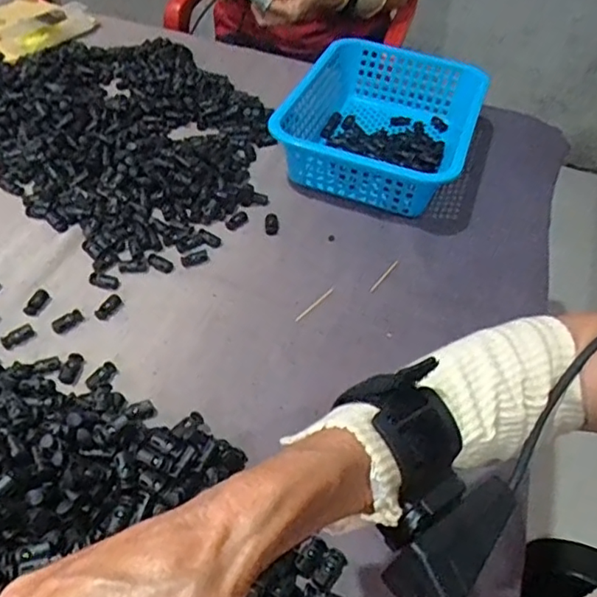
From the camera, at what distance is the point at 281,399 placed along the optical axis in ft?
1.671

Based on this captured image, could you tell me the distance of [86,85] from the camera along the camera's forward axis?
81.8cm

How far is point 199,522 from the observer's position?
0.206 metres

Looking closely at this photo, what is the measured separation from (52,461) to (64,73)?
61.1cm

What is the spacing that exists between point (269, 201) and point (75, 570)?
0.538 metres

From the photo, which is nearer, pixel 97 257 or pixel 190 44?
pixel 97 257

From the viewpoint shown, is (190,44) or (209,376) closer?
(209,376)

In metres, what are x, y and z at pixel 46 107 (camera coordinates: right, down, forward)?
(-0.311, -0.235, 0.728)

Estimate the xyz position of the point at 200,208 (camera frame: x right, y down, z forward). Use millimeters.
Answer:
(-110, -100, 662)

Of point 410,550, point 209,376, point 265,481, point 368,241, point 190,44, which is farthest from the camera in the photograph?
point 190,44

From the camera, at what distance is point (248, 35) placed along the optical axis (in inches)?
43.47

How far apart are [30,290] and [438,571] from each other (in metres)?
0.469

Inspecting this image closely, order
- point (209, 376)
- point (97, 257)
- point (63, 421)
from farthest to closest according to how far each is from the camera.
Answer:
1. point (97, 257)
2. point (209, 376)
3. point (63, 421)

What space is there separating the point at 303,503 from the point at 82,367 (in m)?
0.346

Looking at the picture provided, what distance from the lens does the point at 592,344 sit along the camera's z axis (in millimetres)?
300

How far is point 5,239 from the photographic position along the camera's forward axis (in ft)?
2.030

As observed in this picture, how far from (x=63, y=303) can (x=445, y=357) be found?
0.399 m

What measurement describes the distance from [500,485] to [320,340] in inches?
11.26

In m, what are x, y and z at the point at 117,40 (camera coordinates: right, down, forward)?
(-0.294, -0.420, 0.961)

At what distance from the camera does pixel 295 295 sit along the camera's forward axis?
0.608 metres

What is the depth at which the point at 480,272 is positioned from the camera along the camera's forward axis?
2.127 ft

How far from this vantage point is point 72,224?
0.632m

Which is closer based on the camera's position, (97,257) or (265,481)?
(265,481)
